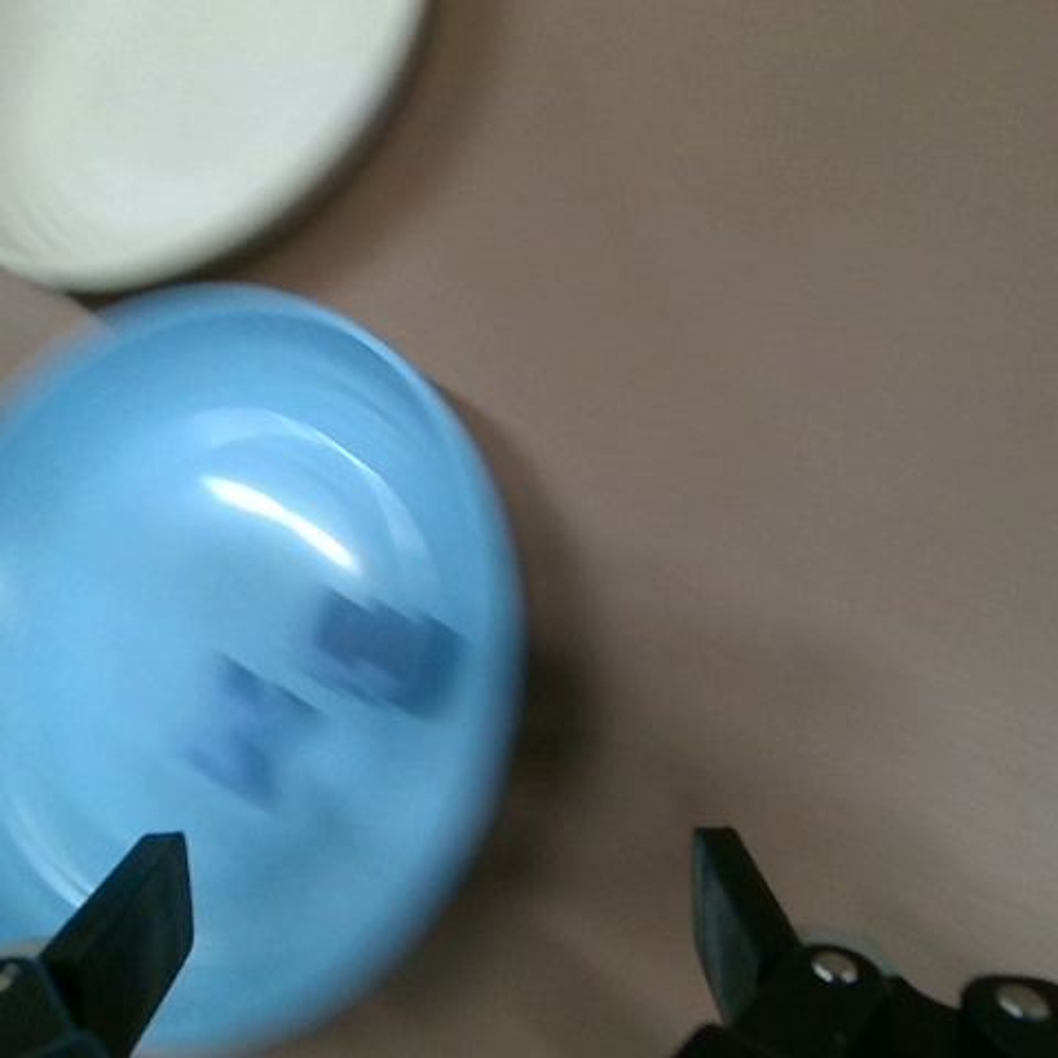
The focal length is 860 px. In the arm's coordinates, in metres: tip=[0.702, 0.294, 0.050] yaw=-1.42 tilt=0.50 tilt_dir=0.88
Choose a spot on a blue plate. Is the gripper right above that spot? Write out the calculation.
Blue plate: pixel (208, 585)
Going straight down, the gripper lands at: (525, 820)
Offset right in the picture ≈ -0.094 m
Offset up in the picture ≈ 0.065 m
Picture right, in the arm's axes = (cos(yaw), sin(yaw)) = (cos(-1.42), sin(-1.42)) = (0.150, -0.989)
Picture up, in the arm's axes = (-sin(yaw), cos(yaw)) = (0.989, 0.150)
Move = offset right × picture right + offset up × picture up = -0.094 × (0.150, -0.989) + 0.065 × (0.989, 0.150) = (0.050, 0.103) m
Goal = tip + move = (0.702, 0.294) + (0.050, 0.103) = (0.752, 0.397) m
Distance to move = √(0.050² + 0.103²) = 0.114 m
Lined up (within 0.02 m)? 0.114 ≥ 0.02, so no
